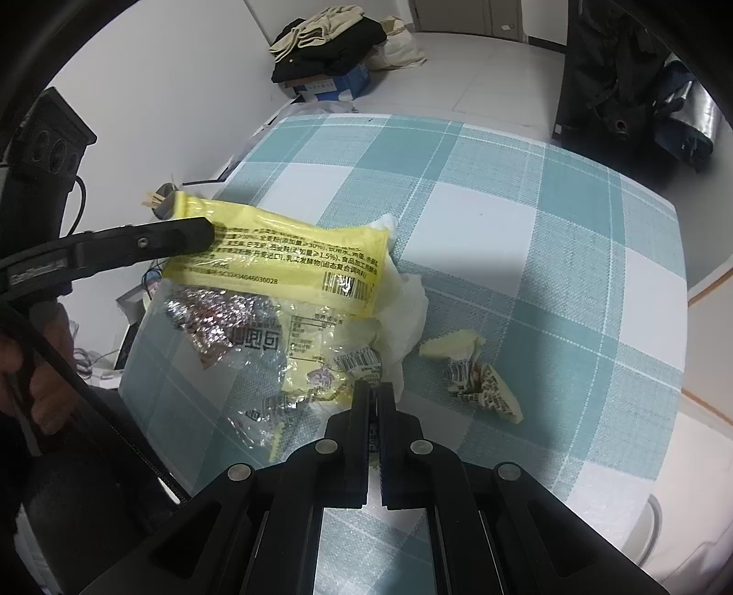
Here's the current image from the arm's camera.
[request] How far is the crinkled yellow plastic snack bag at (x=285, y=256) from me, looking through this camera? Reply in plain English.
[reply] It's roughly 13.6 centimetres from the lens.
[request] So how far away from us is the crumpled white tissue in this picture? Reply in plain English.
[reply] Close to 14.9 centimetres.
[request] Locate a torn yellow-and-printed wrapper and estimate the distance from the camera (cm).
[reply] (x=476, y=380), 12.2 centimetres
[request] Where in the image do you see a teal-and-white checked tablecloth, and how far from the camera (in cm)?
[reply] (x=526, y=238), 15.0 centimetres
